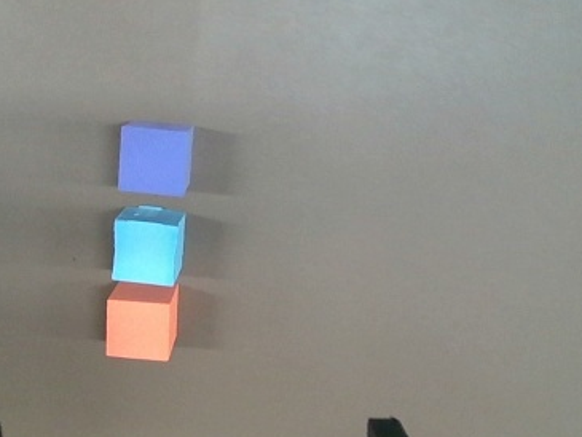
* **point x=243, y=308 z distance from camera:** 25.7 in
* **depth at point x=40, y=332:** 25.7 in
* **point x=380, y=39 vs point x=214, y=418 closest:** Point x=380, y=39
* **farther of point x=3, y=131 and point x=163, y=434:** Point x=163, y=434
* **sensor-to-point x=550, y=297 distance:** 25.9 in
